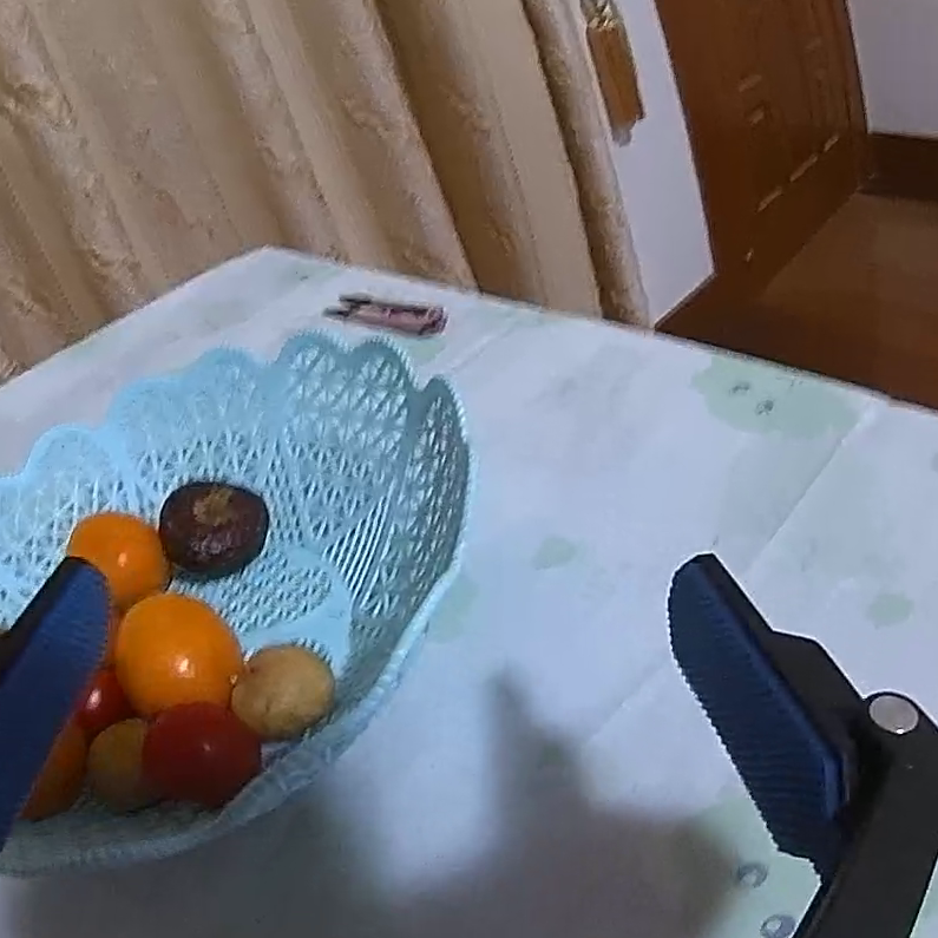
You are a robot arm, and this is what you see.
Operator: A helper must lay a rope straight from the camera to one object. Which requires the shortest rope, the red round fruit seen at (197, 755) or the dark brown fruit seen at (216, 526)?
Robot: The red round fruit
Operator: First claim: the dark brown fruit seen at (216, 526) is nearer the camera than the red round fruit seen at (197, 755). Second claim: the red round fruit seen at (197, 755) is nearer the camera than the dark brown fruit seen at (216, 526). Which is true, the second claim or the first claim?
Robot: The second claim
